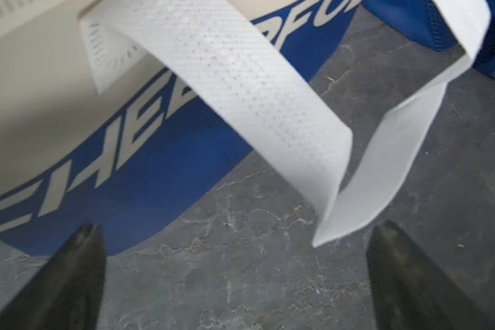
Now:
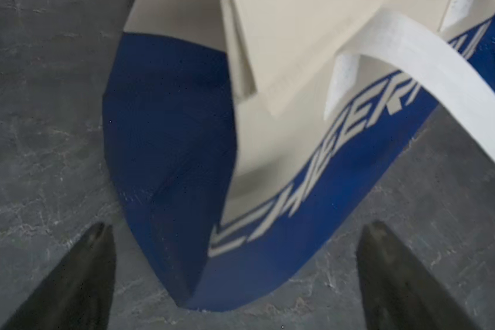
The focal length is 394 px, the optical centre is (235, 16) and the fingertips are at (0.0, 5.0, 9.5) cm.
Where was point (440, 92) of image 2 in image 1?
[190, 70]
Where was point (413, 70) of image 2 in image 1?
[153, 43]
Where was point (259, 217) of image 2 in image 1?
[30, 197]
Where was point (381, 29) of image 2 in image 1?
out of view
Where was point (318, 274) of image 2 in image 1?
[217, 214]
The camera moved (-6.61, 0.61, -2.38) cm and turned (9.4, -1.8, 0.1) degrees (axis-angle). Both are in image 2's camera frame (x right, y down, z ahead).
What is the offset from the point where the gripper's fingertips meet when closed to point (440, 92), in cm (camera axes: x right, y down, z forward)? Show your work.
Match in image 1: (190, 70)
Lens distortion: small
With the camera's turn undone = (190, 70) rotated by (-9.4, 1.8, -0.1) degrees = (201, 138)
Disparity in x = 201 - 440 = -239 px
Pixels from centre = 201 - 235 = -34 px
Depth = (focal length * move right - pixels from centre * move ahead) / disparity = (394 * (-6.61) - (-34) * (-2.38)) / (-239) = (-2604.34 - 80.92) / (-239) = -2685.26 / (-239) = 11.2 cm
Right of the camera ≈ 5.8 cm
Down from the camera ≈ 2.0 cm
Offset = (right, down, depth) - fingertips = (5.8, 2.0, 11.2) - (0.0, 5.0, 9.5) = (5.8, -3.0, 1.7) cm
Would closing now pinch that exact spot? no
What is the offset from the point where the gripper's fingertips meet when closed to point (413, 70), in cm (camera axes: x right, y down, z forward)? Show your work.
Match in image 1: (153, 43)
Lens distortion: small
With the camera's turn undone = (153, 43) rotated by (-9.4, 1.8, -0.1) degrees = (164, 109)
Disparity in x = 164 - 413 = -249 px
Pixels from centre = 164 - 235 = -71 px
Depth = (focal length * move right - pixels from centre * move ahead) / disparity = (394 * (-6.61) - (-71) * (-2.38)) / (-249) = (-2604.34 - 168.98) / (-249) = -2773.32 / (-249) = 11.1 cm
Right of the camera = (x - centre x) * depth / focal length = (413 - 235) * 11.1 / 394 = 5.0 cm
Down from the camera = (y - centre y) * depth / focal length = (70 - 16) * 11.1 / 394 = 1.5 cm
Offset = (right, down, depth) - fingertips = (5.0, 1.5, 11.1) - (0.0, 5.0, 9.5) = (5.0, -3.5, 1.6) cm
Would closing now pinch that exact spot? no
